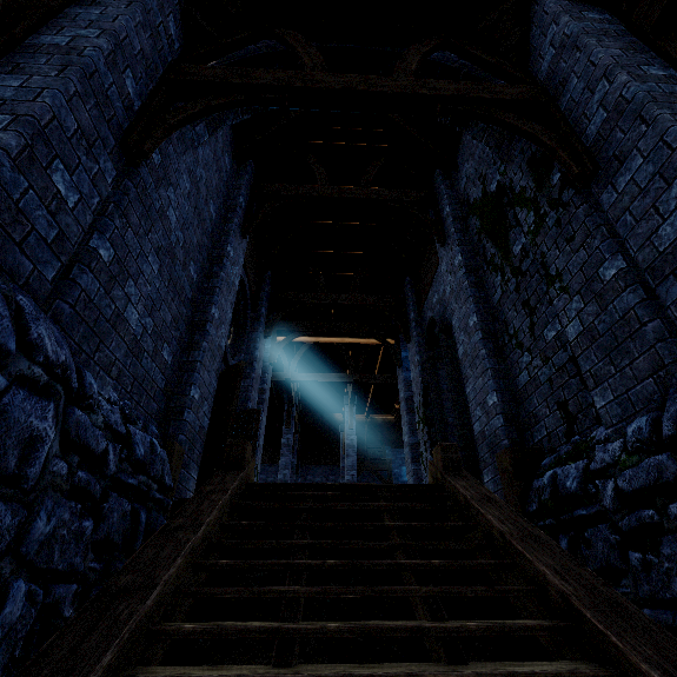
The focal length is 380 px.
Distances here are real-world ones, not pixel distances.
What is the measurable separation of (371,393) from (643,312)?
19.8m

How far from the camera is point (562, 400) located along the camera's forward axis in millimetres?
4464

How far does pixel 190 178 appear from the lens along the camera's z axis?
16.5 feet

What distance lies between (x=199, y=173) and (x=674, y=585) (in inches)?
283

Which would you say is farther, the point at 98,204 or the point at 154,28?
the point at 154,28

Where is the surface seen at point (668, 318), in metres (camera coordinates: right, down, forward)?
(2.57, -0.16, 2.88)

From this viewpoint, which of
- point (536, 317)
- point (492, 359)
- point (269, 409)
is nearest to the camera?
point (536, 317)

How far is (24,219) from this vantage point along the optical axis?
7.73 ft

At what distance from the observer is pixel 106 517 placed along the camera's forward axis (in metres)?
2.93

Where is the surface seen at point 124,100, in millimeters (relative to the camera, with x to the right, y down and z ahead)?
(-1939, -2154, 3377)

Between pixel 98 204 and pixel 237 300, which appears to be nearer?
pixel 98 204

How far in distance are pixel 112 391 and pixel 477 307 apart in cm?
556

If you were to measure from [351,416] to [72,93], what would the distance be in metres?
17.0

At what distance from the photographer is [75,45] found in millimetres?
3000

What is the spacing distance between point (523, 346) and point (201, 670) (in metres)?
4.99

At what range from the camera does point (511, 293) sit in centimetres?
573

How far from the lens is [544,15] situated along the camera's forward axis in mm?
4403

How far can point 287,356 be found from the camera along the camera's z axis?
63.5 ft

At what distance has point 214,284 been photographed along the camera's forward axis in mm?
6637

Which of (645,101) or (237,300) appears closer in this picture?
(645,101)

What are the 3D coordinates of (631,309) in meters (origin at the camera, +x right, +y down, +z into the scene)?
(2.44, -0.25, 3.08)

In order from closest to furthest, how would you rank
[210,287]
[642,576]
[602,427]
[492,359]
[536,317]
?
[642,576] < [602,427] < [536,317] < [492,359] < [210,287]

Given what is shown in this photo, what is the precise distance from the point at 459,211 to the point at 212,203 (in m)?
5.10
